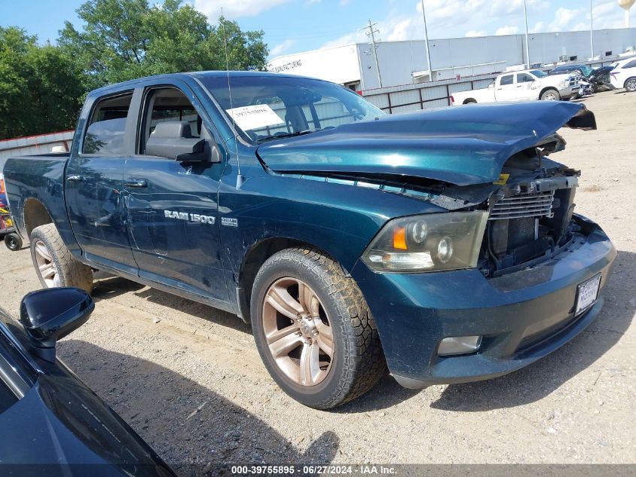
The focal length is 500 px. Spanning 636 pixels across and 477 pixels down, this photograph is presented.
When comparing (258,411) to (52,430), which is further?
(258,411)

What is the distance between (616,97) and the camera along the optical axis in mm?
22730

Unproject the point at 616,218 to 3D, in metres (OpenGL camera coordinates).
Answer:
(3.13, 0.21, -5.23)

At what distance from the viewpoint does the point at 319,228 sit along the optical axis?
7.97ft

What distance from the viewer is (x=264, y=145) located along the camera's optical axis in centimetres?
292

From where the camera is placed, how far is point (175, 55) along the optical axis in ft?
119

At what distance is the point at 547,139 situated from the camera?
2.65m

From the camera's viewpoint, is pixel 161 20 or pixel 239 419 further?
pixel 161 20

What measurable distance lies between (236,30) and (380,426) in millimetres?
38731

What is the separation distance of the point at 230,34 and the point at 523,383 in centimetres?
3747

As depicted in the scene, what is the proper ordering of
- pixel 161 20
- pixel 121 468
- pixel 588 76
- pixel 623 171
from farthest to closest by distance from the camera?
pixel 161 20, pixel 588 76, pixel 623 171, pixel 121 468

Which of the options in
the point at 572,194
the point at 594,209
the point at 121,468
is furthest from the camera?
the point at 594,209

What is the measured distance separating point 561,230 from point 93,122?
12.6 ft

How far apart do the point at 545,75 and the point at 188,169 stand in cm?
2490

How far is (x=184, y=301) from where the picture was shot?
187 inches

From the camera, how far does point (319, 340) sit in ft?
8.66

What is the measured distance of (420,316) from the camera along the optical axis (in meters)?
2.16

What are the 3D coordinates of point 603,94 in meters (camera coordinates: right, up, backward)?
(14.96, 7.55, -26.17)

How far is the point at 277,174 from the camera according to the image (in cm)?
273

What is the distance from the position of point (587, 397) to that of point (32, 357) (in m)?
2.50

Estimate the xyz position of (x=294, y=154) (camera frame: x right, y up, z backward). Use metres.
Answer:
(-0.13, 0.45, -2.69)

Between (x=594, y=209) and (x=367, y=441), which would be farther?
(x=594, y=209)

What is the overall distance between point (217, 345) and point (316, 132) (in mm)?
1714
